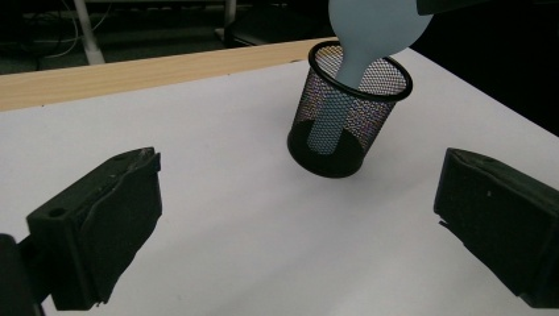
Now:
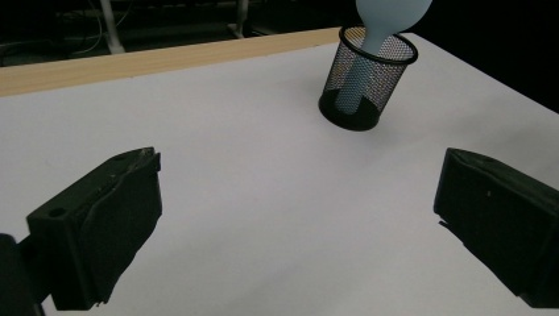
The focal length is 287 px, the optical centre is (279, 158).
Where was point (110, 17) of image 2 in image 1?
[85, 21]
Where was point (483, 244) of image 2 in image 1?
on the gripper
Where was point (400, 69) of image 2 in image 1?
[388, 105]
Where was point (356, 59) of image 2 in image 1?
[330, 92]
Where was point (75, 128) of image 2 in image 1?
out of view
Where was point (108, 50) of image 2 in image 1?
[85, 55]
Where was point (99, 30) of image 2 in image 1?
[75, 33]
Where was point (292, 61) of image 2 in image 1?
[261, 81]
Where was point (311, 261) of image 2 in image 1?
out of view
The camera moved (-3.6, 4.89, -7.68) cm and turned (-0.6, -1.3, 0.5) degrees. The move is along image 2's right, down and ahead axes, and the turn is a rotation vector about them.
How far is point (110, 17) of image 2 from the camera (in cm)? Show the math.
Match in image 1: (85, 21)
Lens distortion: small
With the camera's turn undone = (85, 21) rotated by (0.6, 1.3, -0.5) degrees = (92, 21)
Shift in x = 92 - 110 = -18 px
Pixels from centre = 92 - 279 = -187 px
Depth = (focal length * move right - pixels from centre * move ahead) / shift = (287 * (-3.6) - (-187) * (-7.68)) / (-18) = (-1033.2 - 1436.16) / (-18) = -2469.36 / (-18) = 137.2 cm
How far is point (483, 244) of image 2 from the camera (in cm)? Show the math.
Match in image 1: it moves with the camera, so can't triangulate
Depth ≈ 7.7 cm
